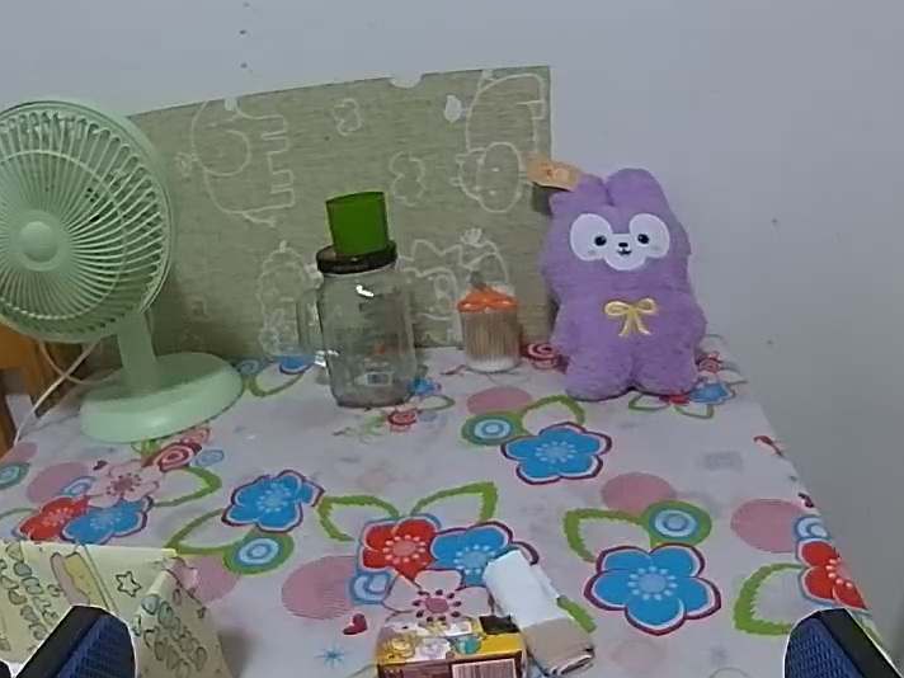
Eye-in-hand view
Please state how far the purple plush rabbit located at (617,252) has to travel left/right, up/down and forward/back, in directions relative to the camera, to get to the flowered cloth located at (321,521). (Unit: millimetres) Use signs: + is left and up and forward.
Answer:
(+235, -213, -136)
Assess: is the purple plush rabbit narrow enough for a finger spread of 70 mm?
Answer:
No.
